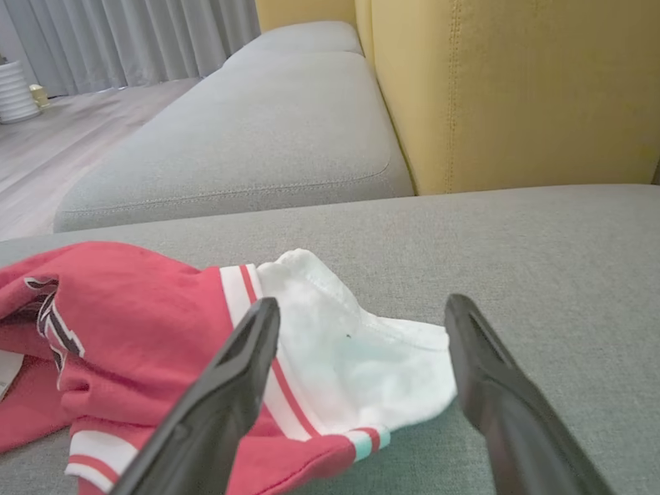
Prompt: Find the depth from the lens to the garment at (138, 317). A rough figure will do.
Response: About 0.18 m.

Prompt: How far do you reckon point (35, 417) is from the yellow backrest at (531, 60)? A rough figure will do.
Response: 0.54 m

